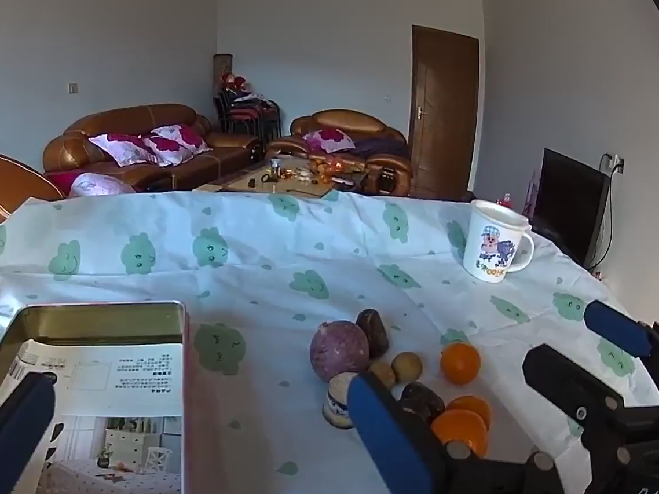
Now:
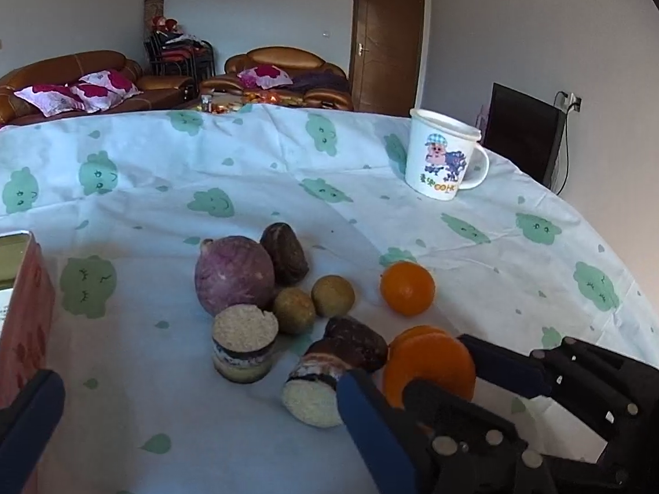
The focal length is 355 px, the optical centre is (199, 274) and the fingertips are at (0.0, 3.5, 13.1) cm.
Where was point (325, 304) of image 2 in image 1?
[402, 374]
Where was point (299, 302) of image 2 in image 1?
[386, 372]
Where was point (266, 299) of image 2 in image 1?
[363, 368]
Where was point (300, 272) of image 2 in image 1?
[383, 348]
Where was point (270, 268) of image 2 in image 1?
[367, 346]
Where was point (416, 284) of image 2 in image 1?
[466, 360]
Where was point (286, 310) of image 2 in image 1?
[377, 377]
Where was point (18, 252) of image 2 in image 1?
[164, 317]
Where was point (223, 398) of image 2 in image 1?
[332, 439]
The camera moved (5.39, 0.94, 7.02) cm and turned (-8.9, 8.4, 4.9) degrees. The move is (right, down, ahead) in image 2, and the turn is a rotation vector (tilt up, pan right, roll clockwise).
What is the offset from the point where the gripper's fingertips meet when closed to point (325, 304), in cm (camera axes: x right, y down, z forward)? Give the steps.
Match in image 1: (402, 374)
Lens distortion: too large to triangulate
Estimated depth ≈ 20.5 cm
Right of the camera ≈ 7.6 cm
Down from the camera ≈ 1.8 cm
Offset = (right, down, depth) - fingertips = (7.6, 1.8, 20.5) - (0.0, 3.5, 13.1) = (7.6, -1.7, 7.4) cm
Between the fingers? no
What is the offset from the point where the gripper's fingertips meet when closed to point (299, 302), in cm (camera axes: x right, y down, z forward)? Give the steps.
Match in image 1: (386, 372)
Lens distortion: too large to triangulate
Estimated depth ≈ 19.6 cm
Right of the camera ≈ 5.7 cm
Down from the camera ≈ 1.6 cm
Offset = (right, down, depth) - fingertips = (5.7, 1.6, 19.6) - (0.0, 3.5, 13.1) = (5.7, -1.9, 6.5) cm
Between the fingers? no
